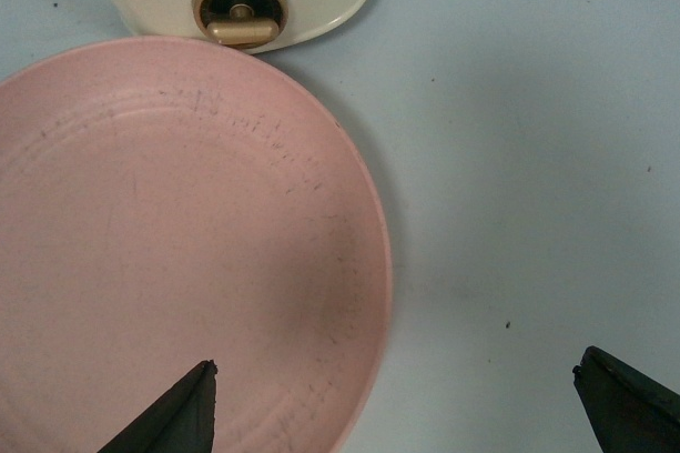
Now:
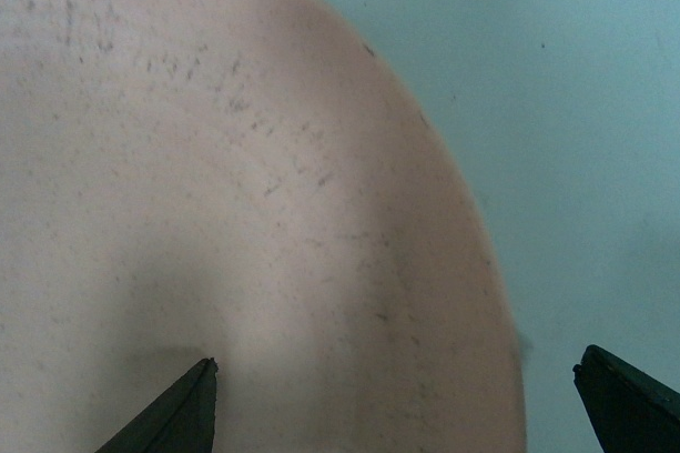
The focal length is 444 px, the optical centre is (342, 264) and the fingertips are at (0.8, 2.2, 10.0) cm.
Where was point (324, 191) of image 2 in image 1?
[316, 192]
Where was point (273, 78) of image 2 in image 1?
[295, 133]
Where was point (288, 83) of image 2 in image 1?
[302, 136]
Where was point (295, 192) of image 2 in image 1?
[302, 192]
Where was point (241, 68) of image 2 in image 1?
[280, 127]
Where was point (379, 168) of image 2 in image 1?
[343, 182]
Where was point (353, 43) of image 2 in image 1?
[330, 122]
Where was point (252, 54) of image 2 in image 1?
[286, 121]
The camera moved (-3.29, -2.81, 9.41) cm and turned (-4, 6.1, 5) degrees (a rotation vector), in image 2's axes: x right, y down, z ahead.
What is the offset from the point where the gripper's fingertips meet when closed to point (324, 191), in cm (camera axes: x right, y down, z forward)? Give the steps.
Same point in image 1: (316, 192)
Lens distortion: small
With the camera's turn undone = (316, 192) rotated by (4, -6.1, -5) degrees = (260, 163)
Disparity in x = 260 - 324 = -64 px
Pixels from centre = 260 - 342 = -82 px
Depth = (focal length · move right - pixels from centre · move ahead) / disparity = (444 · (-3.29) - (-82) · 9.41) / (-64) = (-1460.76 - (-771.62)) / (-64) = -689.14 / (-64) = 10.8 cm
Right of the camera = (x - centre x) · depth / focal length = (324 - 342) · 10.8 / 444 = -0.4 cm
Down from the camera = (y - centre y) · depth / focal length = (191 - 264) · 10.8 / 444 = -1.8 cm
From the fingertips = (right, down, depth) - fingertips = (-0.4, -1.8, 10.8) - (0.8, 2.2, 10.0) = (-1.2, -4.0, 0.8) cm
Is that point where the fingertips would close? no
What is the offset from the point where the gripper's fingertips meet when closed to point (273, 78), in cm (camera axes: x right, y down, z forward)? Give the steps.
Same point in image 1: (295, 133)
Lens distortion: small
With the camera's turn undone = (295, 133) rotated by (4, -6.1, -5) degrees = (232, 103)
Disparity in x = 232 - 273 = -41 px
Pixels from centre = 232 - 342 = -110 px
Depth = (focal length · move right - pixels from centre · move ahead) / disparity = (444 · (-3.29) - (-110) · 9.41) / (-41) = (-1460.76 - (-1035.1)) / (-41) = -425.66 / (-41) = 10.4 cm
Right of the camera = (x - centre x) · depth / focal length = (273 - 342) · 10.4 / 444 = -1.6 cm
Down from the camera = (y - centre y) · depth / focal length = (78 - 264) · 10.4 / 444 = -4.4 cm
From the fingertips = (right, down, depth) - fingertips = (-1.6, -4.4, 10.4) - (0.8, 2.2, 10.0) = (-2.4, -6.6, 0.4) cm
Is that point where the fingertips would close? no
